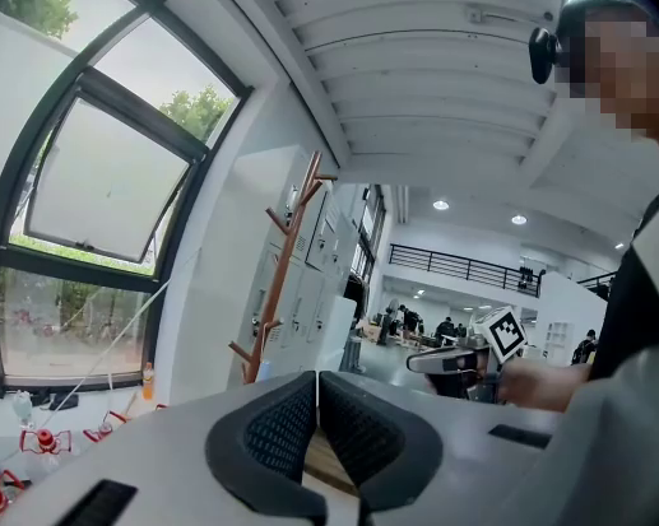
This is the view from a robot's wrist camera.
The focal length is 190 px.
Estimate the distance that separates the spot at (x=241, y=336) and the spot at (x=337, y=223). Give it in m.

0.91 meters.

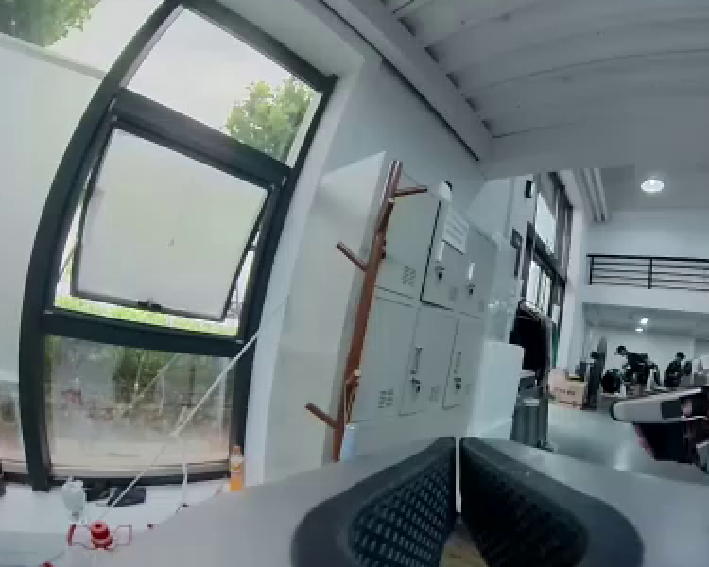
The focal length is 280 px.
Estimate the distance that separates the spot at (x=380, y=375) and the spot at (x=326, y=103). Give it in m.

1.57 meters.

